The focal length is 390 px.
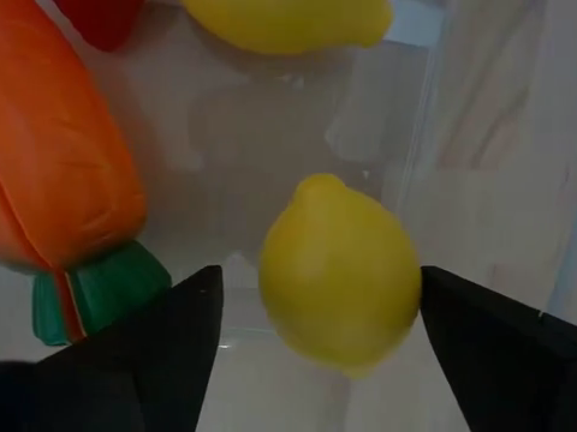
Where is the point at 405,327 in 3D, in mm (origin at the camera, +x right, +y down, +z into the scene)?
(31, 29, 102)

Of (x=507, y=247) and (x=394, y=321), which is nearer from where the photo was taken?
(x=394, y=321)

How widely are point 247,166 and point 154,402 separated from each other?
0.252 ft

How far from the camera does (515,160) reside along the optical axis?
0.135 metres

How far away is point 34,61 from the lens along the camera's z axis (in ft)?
0.275

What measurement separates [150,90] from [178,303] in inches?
2.68

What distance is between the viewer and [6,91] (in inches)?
3.18

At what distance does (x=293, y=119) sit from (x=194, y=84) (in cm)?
3.2

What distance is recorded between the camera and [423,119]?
0.128 metres

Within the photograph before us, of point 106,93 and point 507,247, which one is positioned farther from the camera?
point 507,247

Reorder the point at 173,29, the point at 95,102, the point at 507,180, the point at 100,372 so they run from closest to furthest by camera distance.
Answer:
the point at 100,372 < the point at 95,102 < the point at 173,29 < the point at 507,180

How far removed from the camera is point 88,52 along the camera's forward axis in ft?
0.364

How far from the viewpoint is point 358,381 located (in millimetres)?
147

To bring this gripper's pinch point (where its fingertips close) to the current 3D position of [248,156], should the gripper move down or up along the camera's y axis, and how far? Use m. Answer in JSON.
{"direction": "up", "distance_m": 0.039}

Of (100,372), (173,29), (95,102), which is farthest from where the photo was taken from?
(173,29)

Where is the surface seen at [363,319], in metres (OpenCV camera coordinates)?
(0.019, 0.026, 0.097)

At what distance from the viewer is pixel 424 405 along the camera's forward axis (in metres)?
0.153

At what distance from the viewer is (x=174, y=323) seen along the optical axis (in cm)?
7.2

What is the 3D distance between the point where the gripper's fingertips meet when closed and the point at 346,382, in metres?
0.058

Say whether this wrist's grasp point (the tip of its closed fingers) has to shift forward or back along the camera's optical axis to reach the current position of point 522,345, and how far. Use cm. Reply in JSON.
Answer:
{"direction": "back", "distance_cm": 4.3}

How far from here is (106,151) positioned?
9.1cm

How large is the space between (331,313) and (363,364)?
0.063 feet

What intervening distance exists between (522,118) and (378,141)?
0.168 ft

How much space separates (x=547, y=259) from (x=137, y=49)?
159 millimetres

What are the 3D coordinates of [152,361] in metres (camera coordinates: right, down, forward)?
(-0.022, 0.024, 0.063)

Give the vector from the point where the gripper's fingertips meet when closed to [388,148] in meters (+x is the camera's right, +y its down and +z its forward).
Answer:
(0.023, -0.043, 0.019)

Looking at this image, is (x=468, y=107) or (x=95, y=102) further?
(x=468, y=107)
